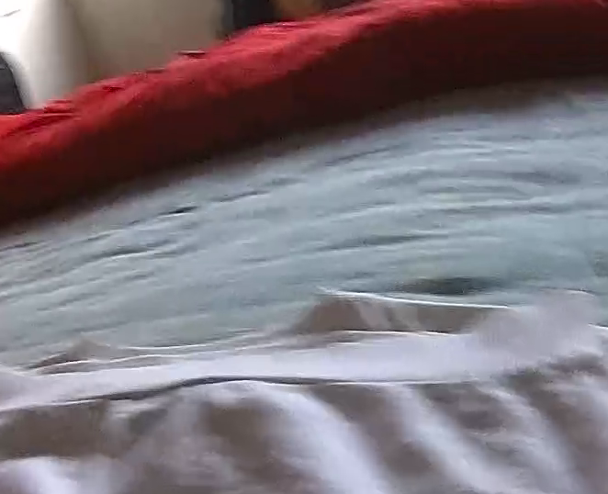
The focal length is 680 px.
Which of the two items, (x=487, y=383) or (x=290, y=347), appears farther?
(x=290, y=347)

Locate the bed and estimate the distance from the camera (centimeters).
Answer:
[578, 225], 36.9 centimeters

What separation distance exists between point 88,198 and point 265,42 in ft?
1.008

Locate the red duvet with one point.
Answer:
[394, 41]

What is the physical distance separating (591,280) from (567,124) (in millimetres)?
274

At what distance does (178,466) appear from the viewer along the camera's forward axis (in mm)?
244

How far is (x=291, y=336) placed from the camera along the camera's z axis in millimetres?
326

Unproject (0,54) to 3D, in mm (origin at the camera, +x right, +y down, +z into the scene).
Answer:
(-1005, -690, 2093)

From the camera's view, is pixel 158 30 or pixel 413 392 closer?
pixel 413 392

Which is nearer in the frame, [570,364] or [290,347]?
[570,364]

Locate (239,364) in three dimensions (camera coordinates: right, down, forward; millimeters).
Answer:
(-29, 53, 304)

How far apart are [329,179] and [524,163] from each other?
0.164 m

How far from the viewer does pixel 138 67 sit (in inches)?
108.72

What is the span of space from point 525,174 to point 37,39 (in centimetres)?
249.2

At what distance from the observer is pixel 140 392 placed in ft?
0.970

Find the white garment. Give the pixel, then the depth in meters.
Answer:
(302,482), 0.221 meters

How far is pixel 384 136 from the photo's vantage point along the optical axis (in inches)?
25.65

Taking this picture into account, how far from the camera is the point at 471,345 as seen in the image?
0.267 m

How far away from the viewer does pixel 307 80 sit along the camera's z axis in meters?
0.779

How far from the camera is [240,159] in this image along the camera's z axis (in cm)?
74.4
